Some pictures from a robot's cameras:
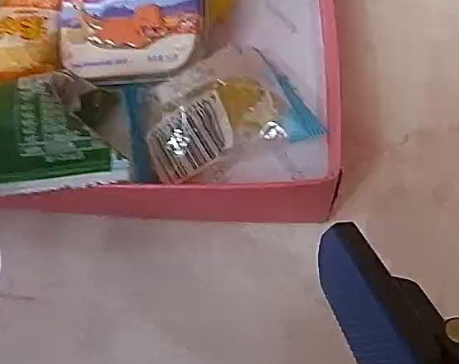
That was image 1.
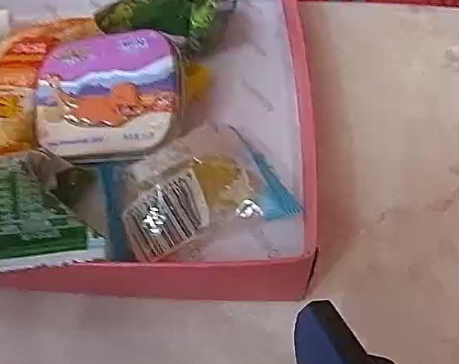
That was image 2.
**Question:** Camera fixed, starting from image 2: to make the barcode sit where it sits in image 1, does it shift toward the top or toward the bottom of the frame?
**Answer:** toward the top

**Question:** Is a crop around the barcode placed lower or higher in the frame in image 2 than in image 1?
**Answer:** lower

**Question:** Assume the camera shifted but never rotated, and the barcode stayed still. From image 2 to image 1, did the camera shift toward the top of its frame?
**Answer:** no

